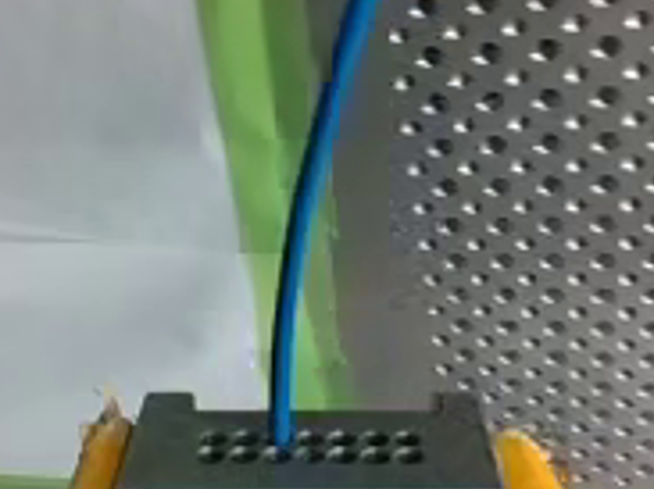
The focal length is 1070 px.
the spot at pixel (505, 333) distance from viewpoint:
48 cm.
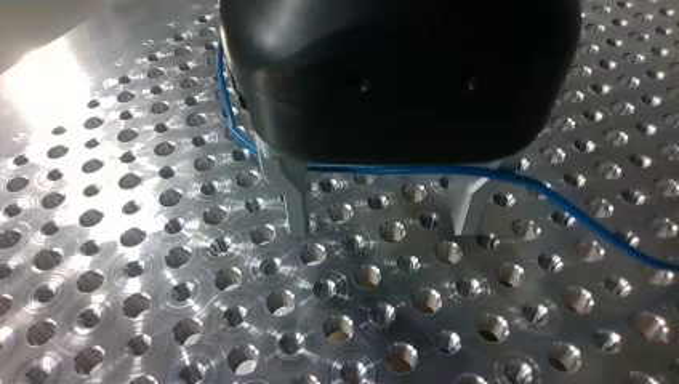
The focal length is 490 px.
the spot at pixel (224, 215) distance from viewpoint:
18 cm.
